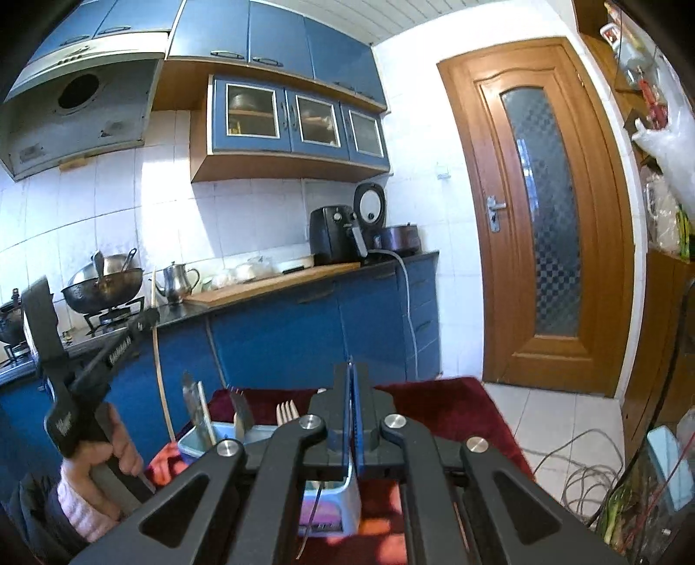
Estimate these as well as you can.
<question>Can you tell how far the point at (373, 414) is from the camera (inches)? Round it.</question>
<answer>The point at (373, 414) sits about 3 in away.</answer>
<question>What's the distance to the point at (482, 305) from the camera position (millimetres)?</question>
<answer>I'd estimate 1333 mm.</answer>
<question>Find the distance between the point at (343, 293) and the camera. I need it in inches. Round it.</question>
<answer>Around 38 in.</answer>
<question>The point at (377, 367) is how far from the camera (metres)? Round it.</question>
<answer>The depth is 1.14 m.</answer>
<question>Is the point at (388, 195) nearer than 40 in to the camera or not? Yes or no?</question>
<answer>No.</answer>
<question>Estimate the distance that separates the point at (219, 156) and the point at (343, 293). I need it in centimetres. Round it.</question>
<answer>approx 72 cm</answer>
